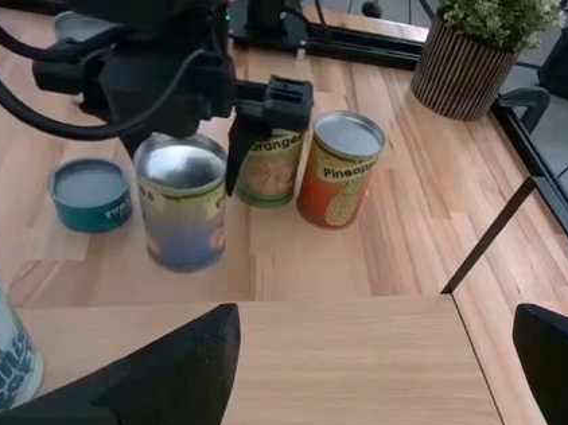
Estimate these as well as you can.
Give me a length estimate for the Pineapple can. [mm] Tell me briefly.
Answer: About 118 mm.
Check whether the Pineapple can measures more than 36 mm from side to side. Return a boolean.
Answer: true
